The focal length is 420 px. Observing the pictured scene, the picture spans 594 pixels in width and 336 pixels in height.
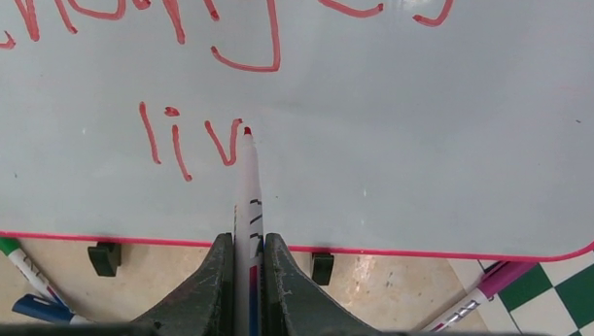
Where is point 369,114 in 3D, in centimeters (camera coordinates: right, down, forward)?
(3.3, -2.5, 19.7)

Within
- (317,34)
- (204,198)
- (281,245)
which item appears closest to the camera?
(281,245)

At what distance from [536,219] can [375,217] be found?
0.311 ft

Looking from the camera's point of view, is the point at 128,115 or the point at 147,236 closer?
the point at 128,115

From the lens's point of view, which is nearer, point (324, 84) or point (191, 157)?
point (324, 84)

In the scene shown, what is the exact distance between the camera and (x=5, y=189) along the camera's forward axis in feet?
0.791

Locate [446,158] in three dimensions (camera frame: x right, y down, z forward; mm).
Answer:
(75, -4, 219)

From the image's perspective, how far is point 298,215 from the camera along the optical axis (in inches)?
10.05

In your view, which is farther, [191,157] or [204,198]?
[204,198]

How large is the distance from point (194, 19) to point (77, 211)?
0.161 meters

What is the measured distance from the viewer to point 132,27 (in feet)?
0.537

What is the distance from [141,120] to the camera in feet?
0.658

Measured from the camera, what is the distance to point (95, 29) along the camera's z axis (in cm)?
16.4

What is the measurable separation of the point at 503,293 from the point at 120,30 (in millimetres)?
305

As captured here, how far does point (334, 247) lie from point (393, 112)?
0.117m

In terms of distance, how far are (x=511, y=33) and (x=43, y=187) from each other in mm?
252

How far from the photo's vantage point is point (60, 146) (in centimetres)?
21.3

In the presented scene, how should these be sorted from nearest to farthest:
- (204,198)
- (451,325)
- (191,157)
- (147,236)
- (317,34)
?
(317,34)
(191,157)
(204,198)
(147,236)
(451,325)

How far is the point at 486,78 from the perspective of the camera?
0.182 metres

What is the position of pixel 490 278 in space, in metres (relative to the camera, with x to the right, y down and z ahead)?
(0.138, 0.079, 0.308)

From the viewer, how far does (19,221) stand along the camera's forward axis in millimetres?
267

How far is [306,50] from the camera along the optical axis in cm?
17.2

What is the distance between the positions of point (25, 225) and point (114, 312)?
0.298 ft
